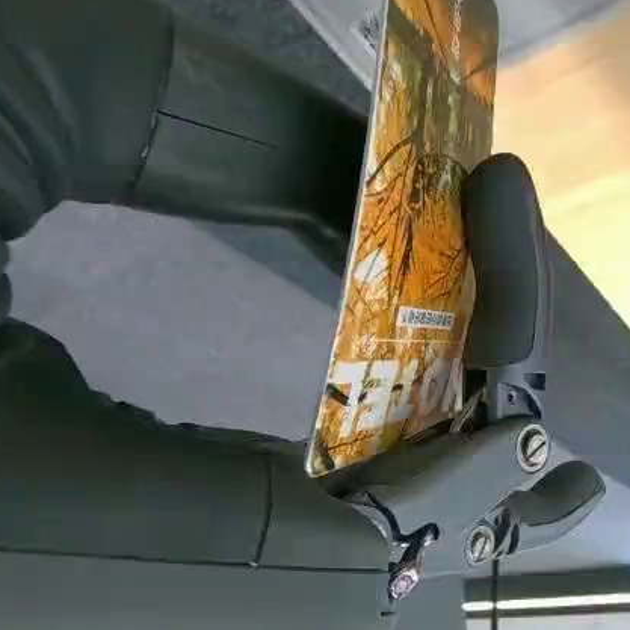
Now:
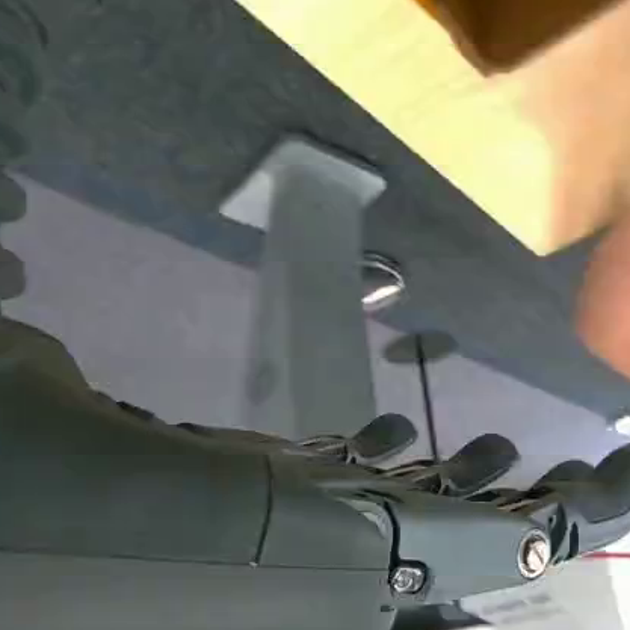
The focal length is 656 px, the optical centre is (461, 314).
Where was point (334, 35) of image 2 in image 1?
[629, 259]
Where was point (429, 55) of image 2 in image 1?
out of view
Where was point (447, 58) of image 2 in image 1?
out of view
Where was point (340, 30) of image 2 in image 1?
out of view
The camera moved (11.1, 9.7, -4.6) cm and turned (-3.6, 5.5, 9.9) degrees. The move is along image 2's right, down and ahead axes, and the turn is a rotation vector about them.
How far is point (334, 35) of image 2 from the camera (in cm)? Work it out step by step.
Match in image 1: (629, 259)
Lens distortion: small
With the camera's turn undone = (629, 259) rotated by (3.6, -5.5, -9.9) degrees = (549, 196)
Parallax in x = 549 − 334 = 215 px
Pixels from centre = 549 − 461 = 88 px
Depth = (focal length × move right − pixels from centre × move ahead) ÷ parallax = (656 × 11.1 − 88 × (-4.6)) ÷ 215 = (7281.6 − (-404.8)) ÷ 215 = 7686.4 ÷ 215 = 35.8 cm
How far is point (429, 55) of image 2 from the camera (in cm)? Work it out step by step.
Match in image 1: out of view, so can't triangulate
Depth ≈ 38.1 cm
